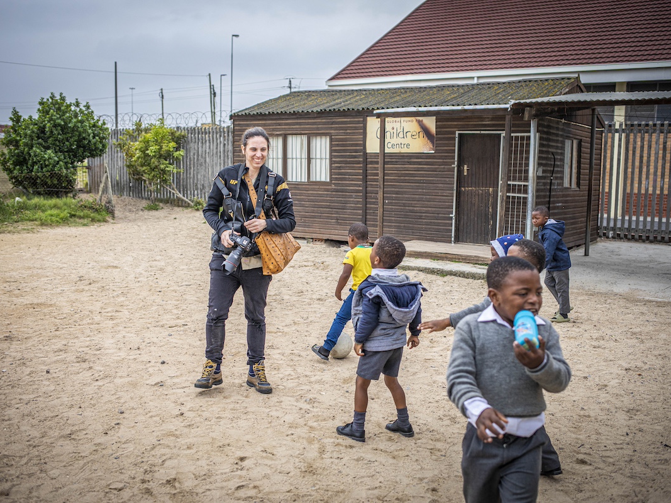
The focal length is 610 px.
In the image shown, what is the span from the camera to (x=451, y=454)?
3810mm

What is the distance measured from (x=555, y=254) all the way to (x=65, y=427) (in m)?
5.26

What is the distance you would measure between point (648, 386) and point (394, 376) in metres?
2.42

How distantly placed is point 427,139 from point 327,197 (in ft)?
8.54

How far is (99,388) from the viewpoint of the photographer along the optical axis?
4.79 m

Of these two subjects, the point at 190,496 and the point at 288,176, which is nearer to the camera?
the point at 190,496

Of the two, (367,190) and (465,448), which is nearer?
(465,448)

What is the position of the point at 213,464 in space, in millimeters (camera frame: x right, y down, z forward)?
(-715, 1247, 3593)

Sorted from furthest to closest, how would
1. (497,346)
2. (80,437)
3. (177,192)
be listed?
(177,192), (80,437), (497,346)

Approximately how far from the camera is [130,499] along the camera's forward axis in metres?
3.21

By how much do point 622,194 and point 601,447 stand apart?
12.0 meters

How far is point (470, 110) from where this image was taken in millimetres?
10922

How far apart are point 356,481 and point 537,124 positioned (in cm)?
847

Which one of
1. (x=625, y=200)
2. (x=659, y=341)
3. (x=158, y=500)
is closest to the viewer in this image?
(x=158, y=500)

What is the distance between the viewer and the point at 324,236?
13.7 m

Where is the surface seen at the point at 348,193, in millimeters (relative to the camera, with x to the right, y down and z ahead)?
(284, -1240, 13238)

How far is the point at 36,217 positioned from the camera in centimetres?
1498

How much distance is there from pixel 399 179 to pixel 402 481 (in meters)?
9.62

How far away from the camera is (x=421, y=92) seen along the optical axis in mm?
13441

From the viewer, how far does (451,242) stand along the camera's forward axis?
39.7 feet

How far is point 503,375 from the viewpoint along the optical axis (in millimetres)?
2393

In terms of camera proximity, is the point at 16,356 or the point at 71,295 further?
the point at 71,295

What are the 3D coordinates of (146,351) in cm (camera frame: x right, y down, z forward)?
(-178, 94, 577)
